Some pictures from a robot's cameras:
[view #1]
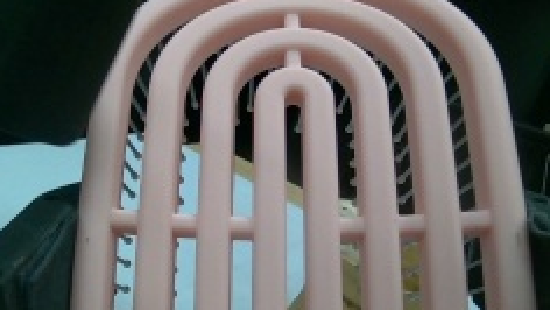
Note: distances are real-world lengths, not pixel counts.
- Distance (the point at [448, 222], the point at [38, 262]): 2in
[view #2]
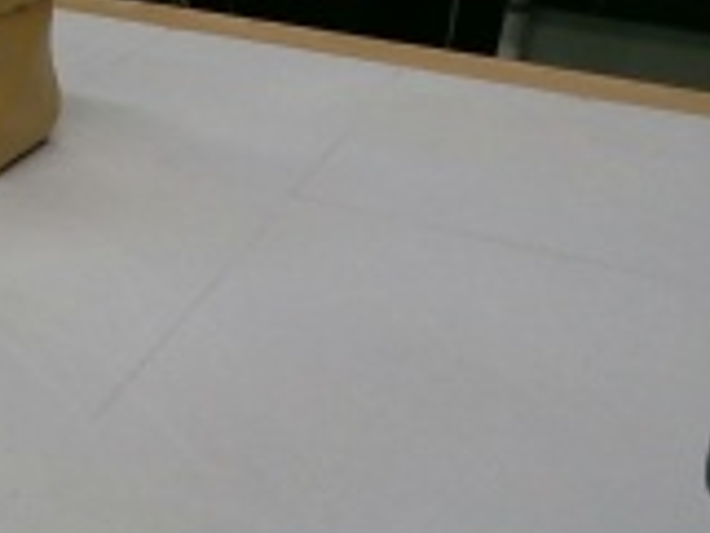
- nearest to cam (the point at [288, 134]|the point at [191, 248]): The point at [191, 248]
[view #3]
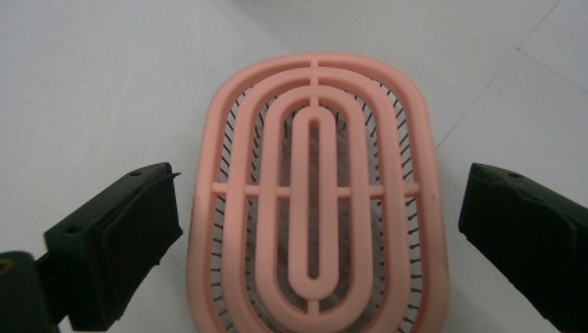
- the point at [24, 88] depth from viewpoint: 6in
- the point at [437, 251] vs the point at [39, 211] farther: The point at [39, 211]
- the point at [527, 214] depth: 3in
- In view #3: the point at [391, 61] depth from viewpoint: 6in
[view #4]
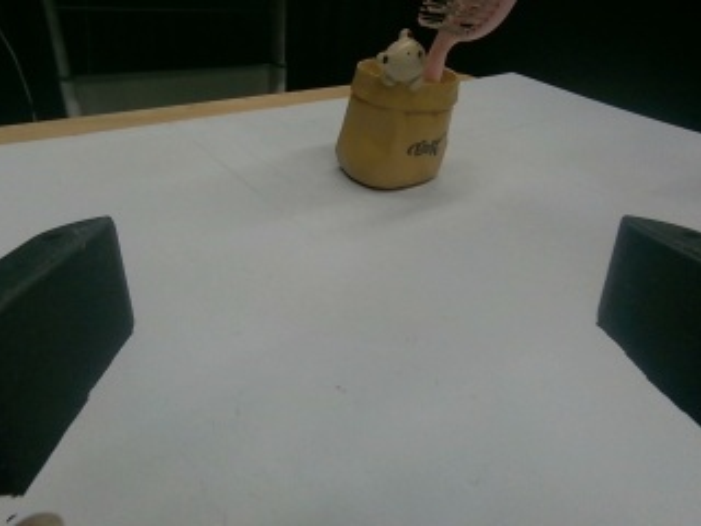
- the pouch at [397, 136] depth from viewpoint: 13in
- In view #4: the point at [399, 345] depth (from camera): 9in
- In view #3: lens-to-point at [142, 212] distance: 3in
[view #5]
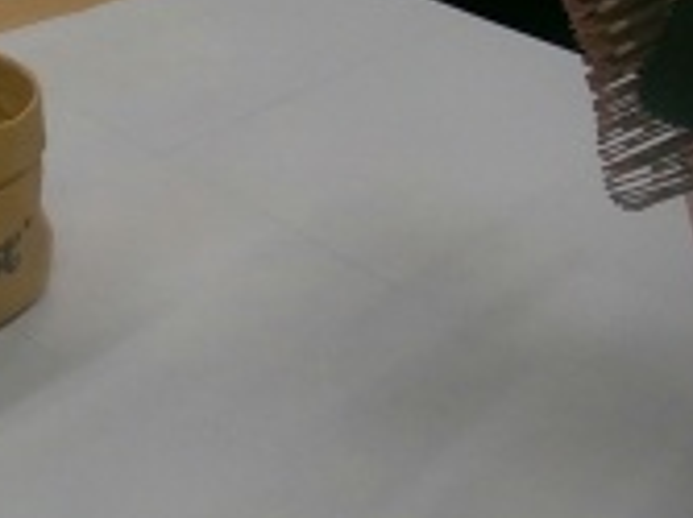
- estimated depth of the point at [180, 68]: 19in
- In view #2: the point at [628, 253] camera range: 13in
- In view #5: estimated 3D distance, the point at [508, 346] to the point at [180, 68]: 10in
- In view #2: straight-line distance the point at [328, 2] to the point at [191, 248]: 61in
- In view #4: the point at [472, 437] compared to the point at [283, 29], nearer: The point at [472, 437]
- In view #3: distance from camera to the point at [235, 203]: 4in
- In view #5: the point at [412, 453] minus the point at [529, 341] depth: -2in
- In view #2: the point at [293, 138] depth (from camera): 15in
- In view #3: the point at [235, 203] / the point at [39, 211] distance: 4in
